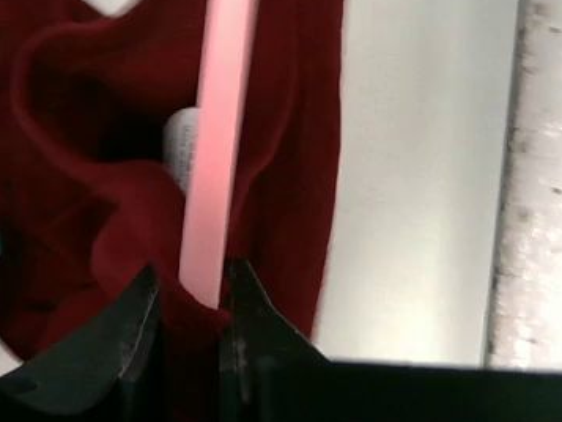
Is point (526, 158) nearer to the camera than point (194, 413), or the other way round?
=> The closer one is point (194, 413).
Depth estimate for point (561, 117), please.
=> The depth is 0.440 m.
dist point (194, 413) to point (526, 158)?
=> Somewhere around 0.382 m.
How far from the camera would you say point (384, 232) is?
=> Estimated at 0.439 m.
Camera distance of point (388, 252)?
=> It's about 0.439 m away.
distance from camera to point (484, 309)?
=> Estimated at 0.444 m.
